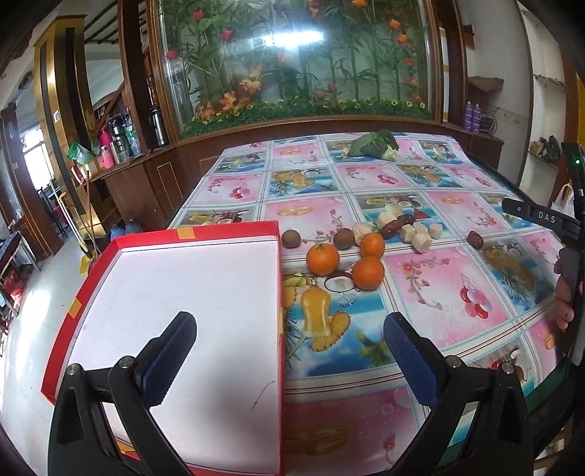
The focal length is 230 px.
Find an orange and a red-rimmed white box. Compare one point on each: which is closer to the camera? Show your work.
Orange: at (321, 258), depth ≈ 22.4 cm
Red-rimmed white box: at (218, 413), depth ≈ 13.0 cm
Comparison: 13.0 < 22.4
Closer: red-rimmed white box
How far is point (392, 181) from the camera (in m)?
0.393
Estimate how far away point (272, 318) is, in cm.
19.9
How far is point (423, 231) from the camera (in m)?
0.254
